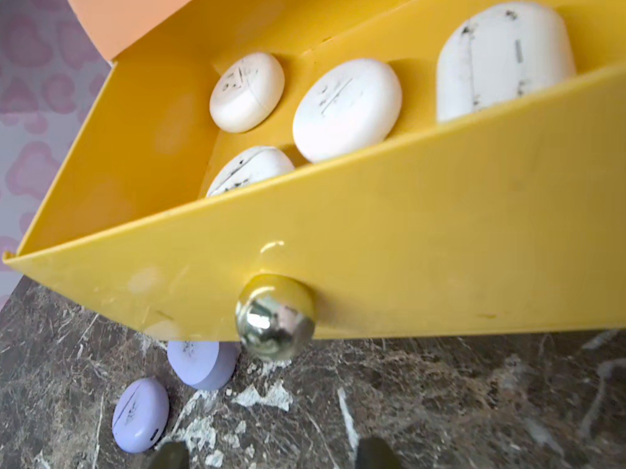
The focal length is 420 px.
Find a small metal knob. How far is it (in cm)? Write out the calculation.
Location: (276, 305)
Endpoints: (275, 275), (275, 359)
Apparent size = 359 − 275 = 84 px
Real size ≈ 2.2 cm
Distance = focal length × real size / apparent size = 420 × 2.2 / 84 = 11.0 cm
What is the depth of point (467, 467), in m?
0.189
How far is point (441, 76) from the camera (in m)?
0.143
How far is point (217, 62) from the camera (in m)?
0.265
